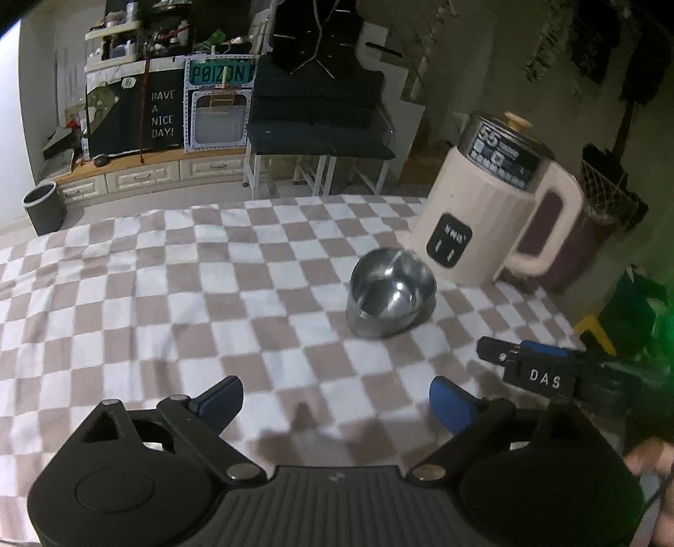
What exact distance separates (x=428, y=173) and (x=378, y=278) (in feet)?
8.110

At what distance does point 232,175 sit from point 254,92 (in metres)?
0.577

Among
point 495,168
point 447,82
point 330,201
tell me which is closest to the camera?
point 495,168

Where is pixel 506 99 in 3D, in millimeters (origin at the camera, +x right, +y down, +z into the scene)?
(1408, -1710, 1884)

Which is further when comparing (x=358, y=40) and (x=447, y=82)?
(x=447, y=82)

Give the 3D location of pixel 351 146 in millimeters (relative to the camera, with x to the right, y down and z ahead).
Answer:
(87, -908, 1619)

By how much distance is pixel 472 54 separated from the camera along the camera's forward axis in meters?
1.721

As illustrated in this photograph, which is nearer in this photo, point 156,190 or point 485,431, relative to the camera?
point 485,431

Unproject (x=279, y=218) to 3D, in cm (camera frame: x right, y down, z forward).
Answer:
(-7.9, -12.2, 41.8)

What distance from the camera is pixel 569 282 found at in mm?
1765

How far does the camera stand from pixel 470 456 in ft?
0.210

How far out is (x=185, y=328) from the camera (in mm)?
278

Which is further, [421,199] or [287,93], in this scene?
[287,93]

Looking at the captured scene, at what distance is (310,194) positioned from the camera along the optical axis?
187.4cm

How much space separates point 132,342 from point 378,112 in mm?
2071

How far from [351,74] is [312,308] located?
180.8 centimetres

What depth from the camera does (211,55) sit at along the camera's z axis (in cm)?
118.5

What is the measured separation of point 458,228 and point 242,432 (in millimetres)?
328

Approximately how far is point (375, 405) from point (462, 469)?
21.6 cm

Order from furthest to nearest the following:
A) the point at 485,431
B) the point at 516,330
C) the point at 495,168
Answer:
the point at 516,330 > the point at 495,168 > the point at 485,431

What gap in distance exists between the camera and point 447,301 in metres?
0.381

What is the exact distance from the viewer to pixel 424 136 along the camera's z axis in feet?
7.640

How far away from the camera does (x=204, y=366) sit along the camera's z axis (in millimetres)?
258
